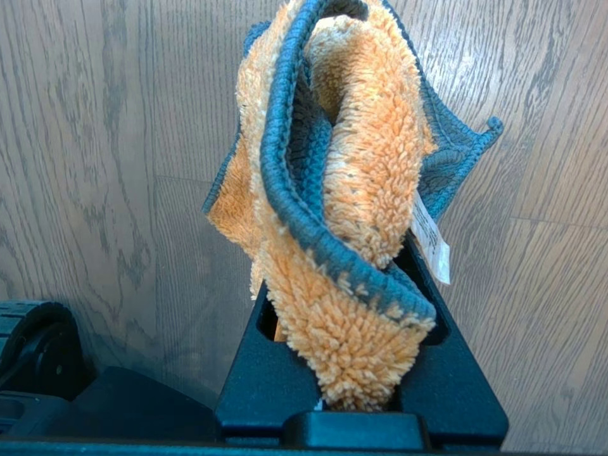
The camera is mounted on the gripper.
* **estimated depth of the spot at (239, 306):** 49.2 centimeters
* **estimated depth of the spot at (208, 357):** 52.2 centimeters
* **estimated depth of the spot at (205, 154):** 42.7 centimeters
